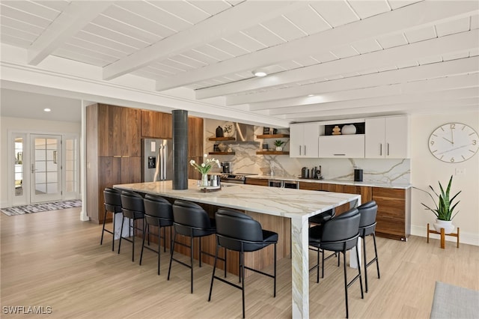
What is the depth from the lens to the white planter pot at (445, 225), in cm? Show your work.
Opposite edges: (434, 225), (454, 228)
Physical size across the view: about 32.3 cm
Size in pixels = sqrt((454 - 434)^2 + (228 - 225)^2) = 20 px
Focal length: about 280 px
Depth = focal length * physical size / size in pixels = 280 * 32.3 / 20 = 452.2 cm
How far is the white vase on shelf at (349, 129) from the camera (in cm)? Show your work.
Opposite edges: (341, 129), (356, 129)
Physical size across the view: about 30.2 cm
Size in pixels = 356 - 341 = 15 px
Depth = focal length * physical size / size in pixels = 280 * 30.2 / 15 = 563.7 cm
